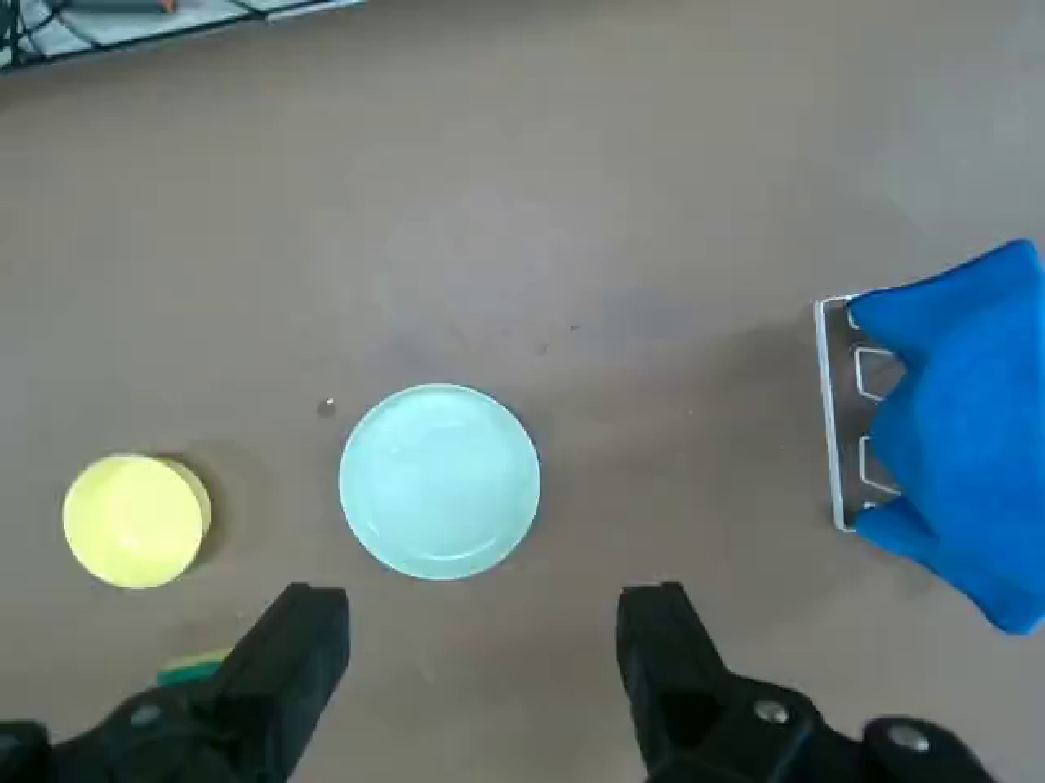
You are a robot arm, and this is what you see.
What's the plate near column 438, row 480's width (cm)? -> 18.5
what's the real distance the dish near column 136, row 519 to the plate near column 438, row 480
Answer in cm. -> 28.3
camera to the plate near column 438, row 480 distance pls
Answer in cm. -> 59.5
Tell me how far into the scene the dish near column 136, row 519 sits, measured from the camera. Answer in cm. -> 58.3
